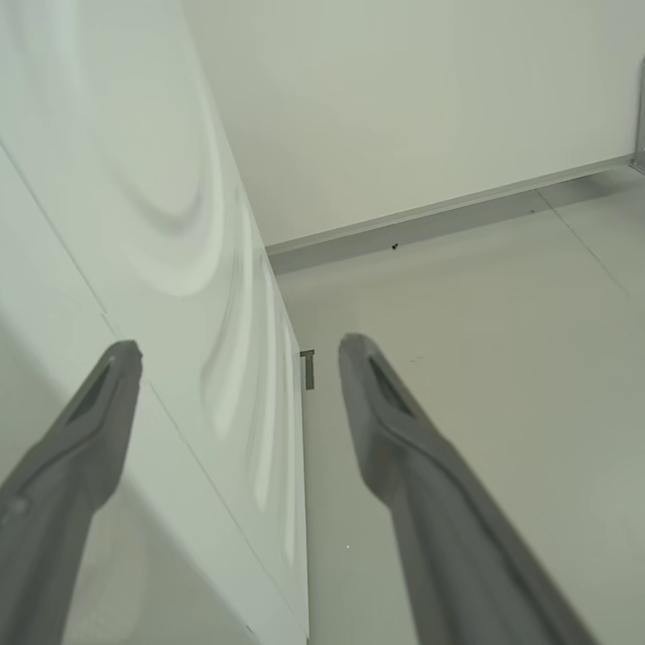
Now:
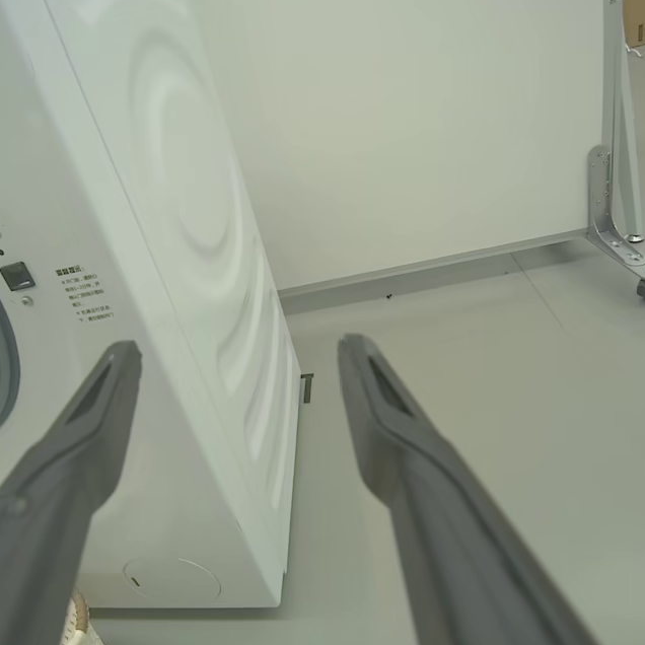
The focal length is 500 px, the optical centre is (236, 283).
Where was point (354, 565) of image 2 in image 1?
[395, 614]
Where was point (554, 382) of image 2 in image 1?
[614, 350]
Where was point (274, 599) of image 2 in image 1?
out of view
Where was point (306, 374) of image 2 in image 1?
[306, 351]
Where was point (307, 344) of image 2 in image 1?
[301, 313]
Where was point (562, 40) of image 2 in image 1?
out of view
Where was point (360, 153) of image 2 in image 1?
[363, 70]
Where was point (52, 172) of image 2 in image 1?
out of view
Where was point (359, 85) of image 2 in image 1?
out of view
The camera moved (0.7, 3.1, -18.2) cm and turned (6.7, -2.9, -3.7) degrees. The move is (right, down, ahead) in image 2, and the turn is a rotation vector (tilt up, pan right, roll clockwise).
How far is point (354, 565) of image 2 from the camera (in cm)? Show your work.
Match in image 1: (395, 614)
Lens distortion: too large to triangulate
Estimated depth ≈ 59.3 cm
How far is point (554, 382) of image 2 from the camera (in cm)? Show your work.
Match in image 1: (614, 350)
Lens distortion: too large to triangulate
Estimated depth ≈ 74.9 cm
